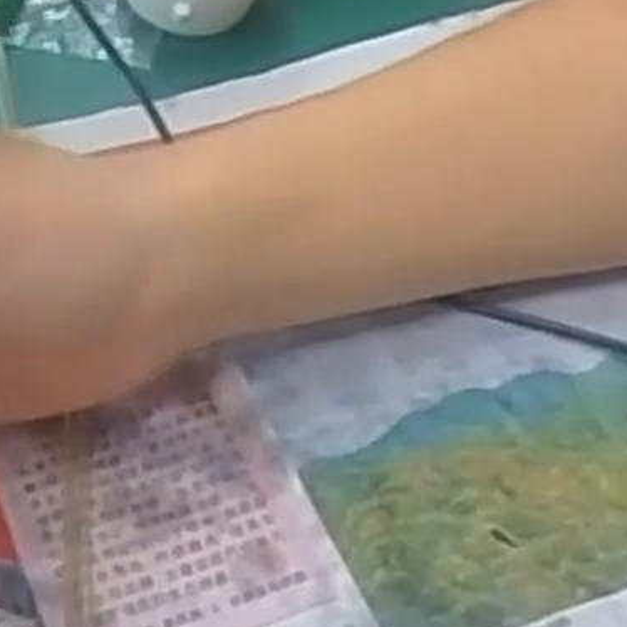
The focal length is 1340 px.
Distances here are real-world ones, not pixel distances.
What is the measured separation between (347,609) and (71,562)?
0.06 metres

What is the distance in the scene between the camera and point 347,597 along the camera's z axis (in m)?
0.31

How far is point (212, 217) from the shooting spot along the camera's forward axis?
0.30 meters

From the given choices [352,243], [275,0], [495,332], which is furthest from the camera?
[275,0]

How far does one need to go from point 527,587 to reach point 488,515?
20 mm

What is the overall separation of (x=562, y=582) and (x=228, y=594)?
7.5cm

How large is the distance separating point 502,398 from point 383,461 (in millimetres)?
38

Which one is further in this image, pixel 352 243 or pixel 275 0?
pixel 275 0

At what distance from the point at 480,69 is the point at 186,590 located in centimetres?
14.9

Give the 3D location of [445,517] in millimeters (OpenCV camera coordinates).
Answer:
(30, 48, 323)

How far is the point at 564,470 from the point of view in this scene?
1.094 ft

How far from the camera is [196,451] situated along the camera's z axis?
33.0cm

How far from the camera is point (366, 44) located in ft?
1.43

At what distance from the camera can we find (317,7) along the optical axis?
45.4cm

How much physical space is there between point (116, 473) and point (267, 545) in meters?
0.04

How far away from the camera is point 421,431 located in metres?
0.34

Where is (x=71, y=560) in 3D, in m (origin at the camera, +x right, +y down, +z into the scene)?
(-0.056, 0.057, 0.308)

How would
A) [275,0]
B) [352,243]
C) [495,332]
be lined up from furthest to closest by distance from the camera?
[275,0], [495,332], [352,243]

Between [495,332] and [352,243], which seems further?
[495,332]

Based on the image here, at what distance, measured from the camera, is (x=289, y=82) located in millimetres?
430

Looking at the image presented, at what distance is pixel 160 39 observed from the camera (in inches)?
17.16

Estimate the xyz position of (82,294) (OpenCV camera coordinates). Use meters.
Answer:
(-0.047, -0.004, 0.271)
